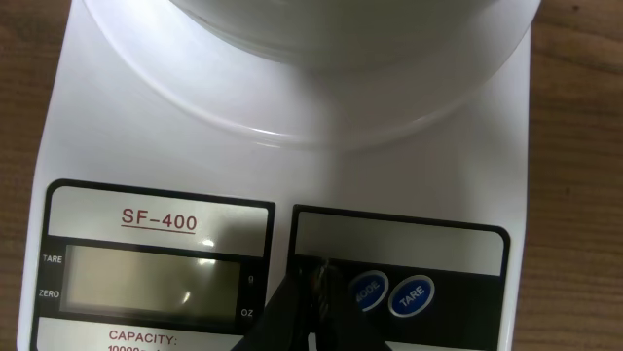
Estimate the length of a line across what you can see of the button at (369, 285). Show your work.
Physical size: about 1.1 cm
Edges: (363, 273), (379, 303)
Size in pixels = sqrt((379 - 363)^2 + (303 - 273)^2) = 34 px
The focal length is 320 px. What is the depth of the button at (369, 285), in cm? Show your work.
Distance from the camera = focal length * physical size / size in pixels = 320 * 1.1 / 34 = 10.4 cm
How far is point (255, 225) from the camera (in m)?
0.096
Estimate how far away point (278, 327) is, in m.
0.061
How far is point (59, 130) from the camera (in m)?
0.094
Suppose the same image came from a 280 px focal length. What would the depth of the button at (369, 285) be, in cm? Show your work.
Distance from the camera = focal length * physical size / size in pixels = 280 * 1.1 / 34 = 9.1 cm
